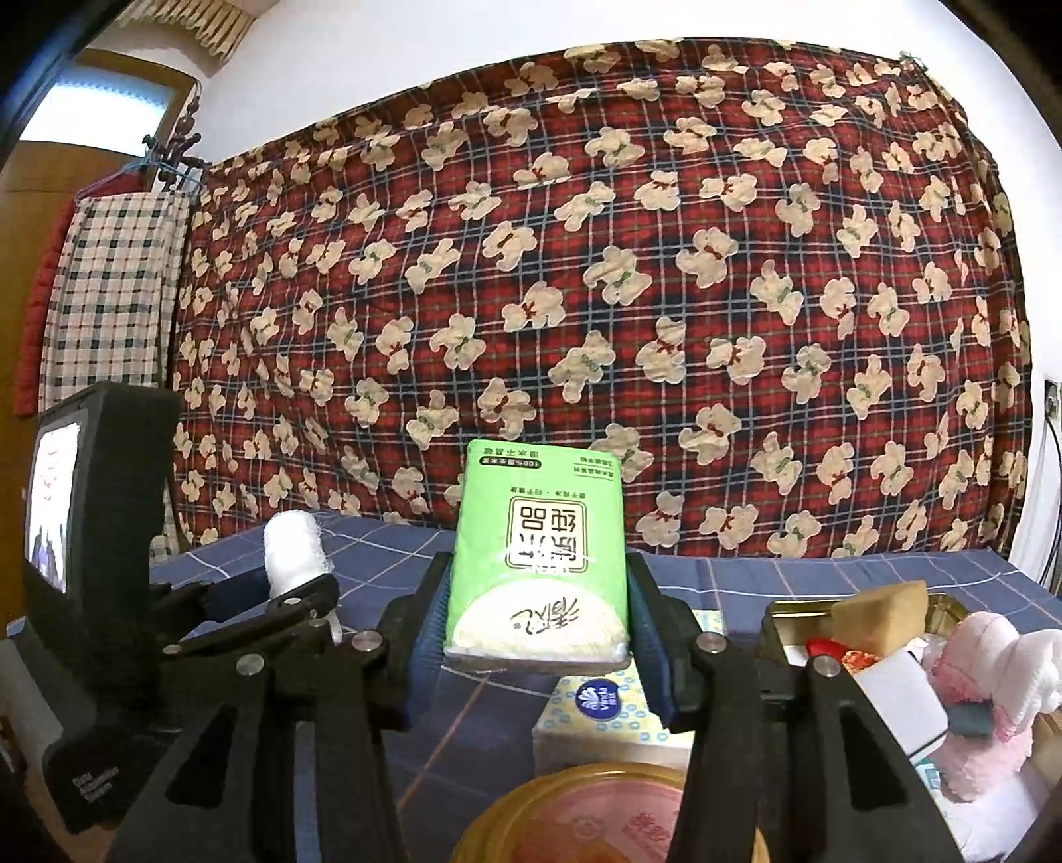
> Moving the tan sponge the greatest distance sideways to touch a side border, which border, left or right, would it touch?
Left
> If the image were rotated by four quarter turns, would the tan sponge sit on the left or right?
Right
